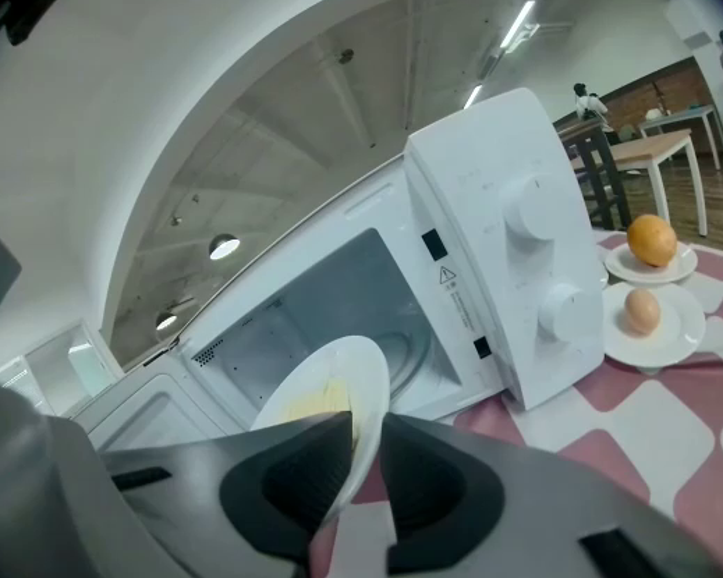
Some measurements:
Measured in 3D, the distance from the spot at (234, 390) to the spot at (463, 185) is 0.34 m.
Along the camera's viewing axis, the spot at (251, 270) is 0.17 m out.
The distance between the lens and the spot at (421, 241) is 0.15 m.
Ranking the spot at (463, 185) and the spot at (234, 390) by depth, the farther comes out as the spot at (234, 390).
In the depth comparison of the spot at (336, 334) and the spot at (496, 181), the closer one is the spot at (496, 181).
